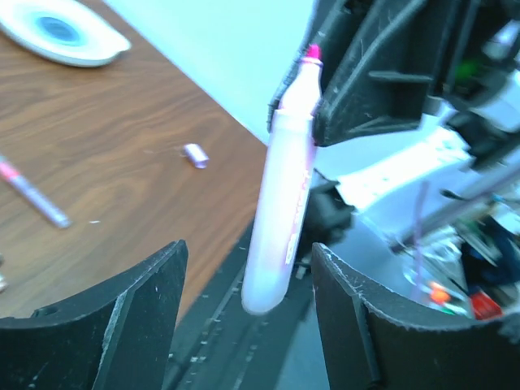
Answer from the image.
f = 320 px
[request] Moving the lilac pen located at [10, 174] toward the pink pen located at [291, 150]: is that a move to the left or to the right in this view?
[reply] Right
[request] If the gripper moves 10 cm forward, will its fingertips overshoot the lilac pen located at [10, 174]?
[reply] No
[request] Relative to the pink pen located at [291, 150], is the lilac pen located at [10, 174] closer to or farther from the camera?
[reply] Farther
